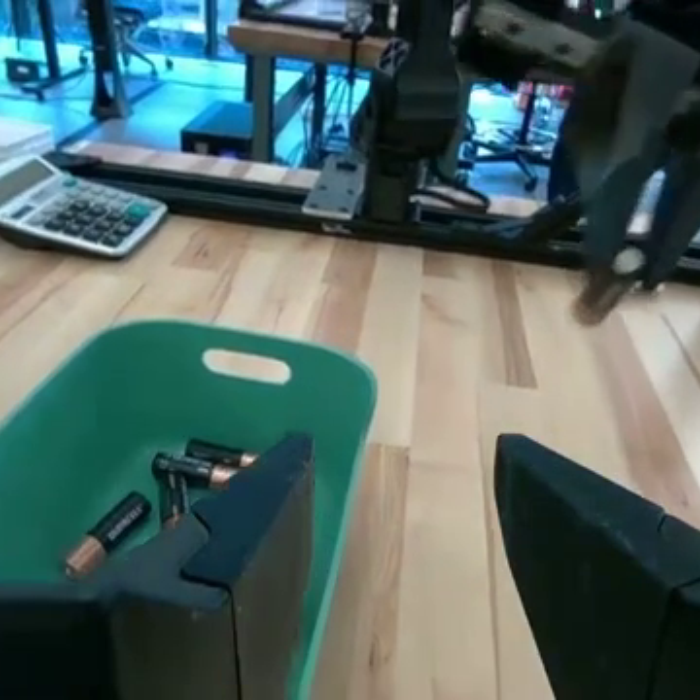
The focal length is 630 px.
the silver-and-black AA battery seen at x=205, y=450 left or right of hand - Left
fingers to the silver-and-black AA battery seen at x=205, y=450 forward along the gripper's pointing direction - 20.8 centimetres
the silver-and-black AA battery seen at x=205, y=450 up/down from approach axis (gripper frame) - 11.0 centimetres down
